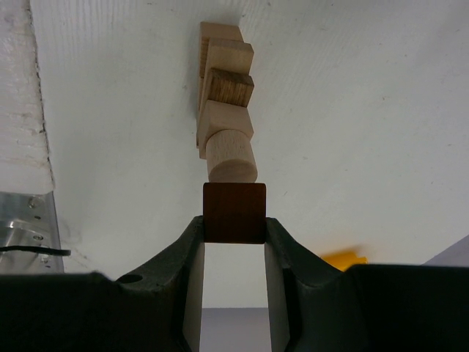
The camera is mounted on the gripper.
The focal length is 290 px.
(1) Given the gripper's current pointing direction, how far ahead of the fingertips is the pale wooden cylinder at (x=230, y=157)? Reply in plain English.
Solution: Projected onto the approach axis, the distance from the fingertips to the pale wooden cylinder at (x=230, y=157) comes to 33 mm.
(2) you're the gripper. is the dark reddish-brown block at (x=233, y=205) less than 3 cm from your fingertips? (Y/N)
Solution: Y
